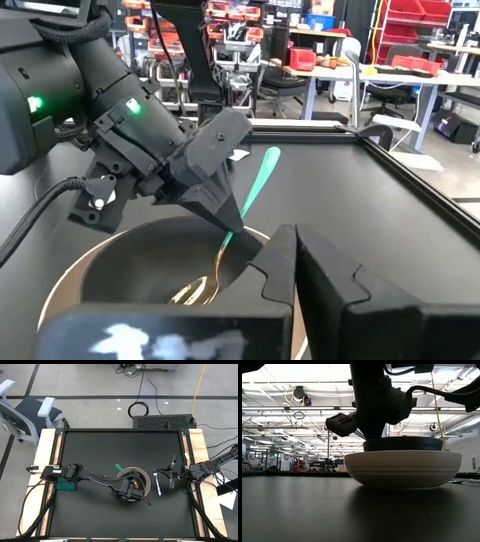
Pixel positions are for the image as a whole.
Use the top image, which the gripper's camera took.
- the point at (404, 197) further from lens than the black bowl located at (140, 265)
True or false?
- True
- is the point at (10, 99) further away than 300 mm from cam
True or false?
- False
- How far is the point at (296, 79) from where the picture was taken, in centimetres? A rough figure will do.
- 258 cm
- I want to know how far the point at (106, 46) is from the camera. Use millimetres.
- 234 mm
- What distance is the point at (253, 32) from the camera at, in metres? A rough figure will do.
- 2.13 m
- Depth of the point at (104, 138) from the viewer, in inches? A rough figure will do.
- 9 in
